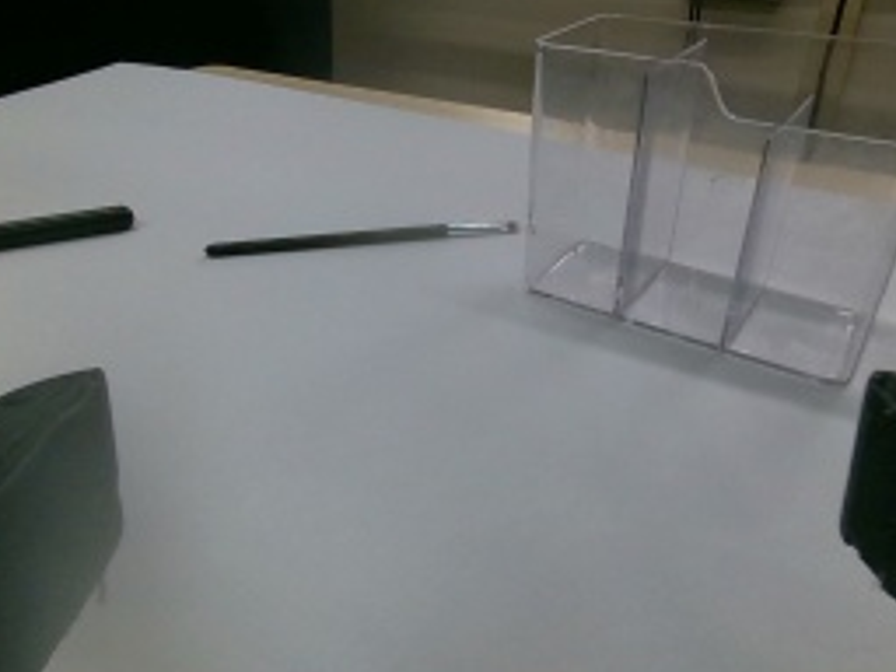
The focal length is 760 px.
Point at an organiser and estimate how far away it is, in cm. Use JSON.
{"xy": [736, 145], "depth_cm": 23.9}
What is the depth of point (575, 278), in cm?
30.2
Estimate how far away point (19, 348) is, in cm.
29.6
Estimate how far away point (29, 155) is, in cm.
48.2
